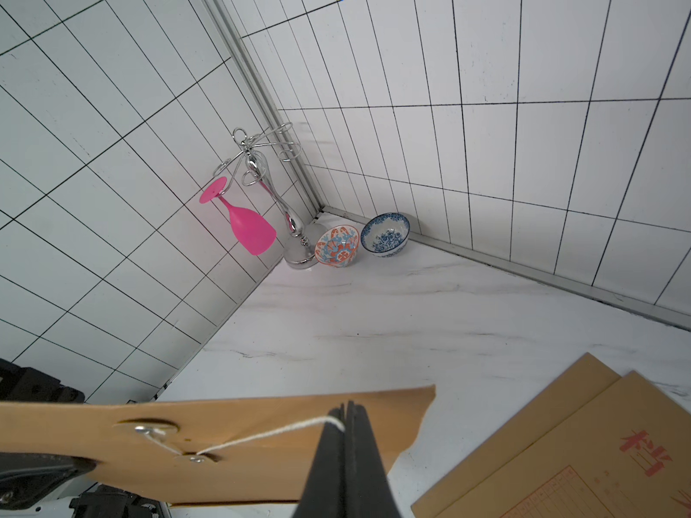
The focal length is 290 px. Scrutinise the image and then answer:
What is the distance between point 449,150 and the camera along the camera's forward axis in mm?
495

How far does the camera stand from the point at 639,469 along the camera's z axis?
0.35 meters

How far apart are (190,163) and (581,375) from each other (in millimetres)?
847

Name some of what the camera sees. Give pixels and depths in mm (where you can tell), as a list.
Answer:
- white string (274, 432)
- orange bowl (336, 246): 768 mm
- blue bowl (386, 235): 725 mm

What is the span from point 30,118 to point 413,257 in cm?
75.3

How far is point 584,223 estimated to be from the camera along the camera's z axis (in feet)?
1.40

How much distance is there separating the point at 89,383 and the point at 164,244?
337mm

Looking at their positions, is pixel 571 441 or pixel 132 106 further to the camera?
pixel 132 106

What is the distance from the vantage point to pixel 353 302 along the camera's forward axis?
66.1 cm

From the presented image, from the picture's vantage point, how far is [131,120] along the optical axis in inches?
23.10

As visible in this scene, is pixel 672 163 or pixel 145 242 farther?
pixel 145 242

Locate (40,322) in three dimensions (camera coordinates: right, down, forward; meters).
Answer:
(-0.605, 0.118, 0.571)

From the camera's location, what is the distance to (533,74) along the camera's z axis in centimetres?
33.8

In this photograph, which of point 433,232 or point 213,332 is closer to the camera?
point 433,232

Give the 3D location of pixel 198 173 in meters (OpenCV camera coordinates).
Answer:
(-0.359, -0.194, 0.706)

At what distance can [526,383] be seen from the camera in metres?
0.45

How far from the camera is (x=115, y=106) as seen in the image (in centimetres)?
56.4

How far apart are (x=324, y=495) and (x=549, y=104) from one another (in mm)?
440
